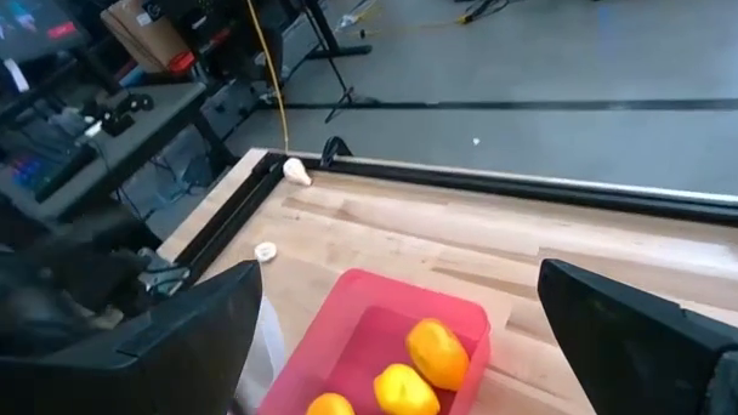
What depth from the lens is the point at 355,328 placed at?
1.638 ft

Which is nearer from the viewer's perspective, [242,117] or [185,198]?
[185,198]

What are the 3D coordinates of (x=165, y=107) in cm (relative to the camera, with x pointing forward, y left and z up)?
(99.4, 51.3, 25.3)

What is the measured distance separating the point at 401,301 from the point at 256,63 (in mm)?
3282

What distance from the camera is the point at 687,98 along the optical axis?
1.722 m

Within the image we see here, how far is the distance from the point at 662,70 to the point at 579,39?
0.594 m

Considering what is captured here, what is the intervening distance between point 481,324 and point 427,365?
2.62 inches

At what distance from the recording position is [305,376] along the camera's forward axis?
1.457 feet

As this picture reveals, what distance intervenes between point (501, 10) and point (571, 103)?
4.657 ft

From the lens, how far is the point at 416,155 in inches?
87.15

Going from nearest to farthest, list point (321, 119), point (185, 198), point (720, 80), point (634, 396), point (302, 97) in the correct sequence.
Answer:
point (634, 396) < point (720, 80) < point (185, 198) < point (321, 119) < point (302, 97)

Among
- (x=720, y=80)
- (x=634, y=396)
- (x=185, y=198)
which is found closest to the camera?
(x=634, y=396)

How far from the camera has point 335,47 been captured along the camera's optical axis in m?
3.624

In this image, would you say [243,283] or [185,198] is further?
[185,198]

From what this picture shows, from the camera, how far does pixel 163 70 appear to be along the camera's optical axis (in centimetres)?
225.4

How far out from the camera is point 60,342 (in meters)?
0.226

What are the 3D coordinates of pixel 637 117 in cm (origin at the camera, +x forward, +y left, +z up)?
(176.5, -121.8, 41.0)

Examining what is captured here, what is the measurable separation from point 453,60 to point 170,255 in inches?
99.35

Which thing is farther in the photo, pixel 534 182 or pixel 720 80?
pixel 720 80

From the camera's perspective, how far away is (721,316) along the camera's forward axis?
354mm

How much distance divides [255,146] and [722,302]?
10.092 ft

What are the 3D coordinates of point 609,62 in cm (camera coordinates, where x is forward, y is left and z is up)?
(210.0, -129.7, 78.1)

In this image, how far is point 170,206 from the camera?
270.1cm
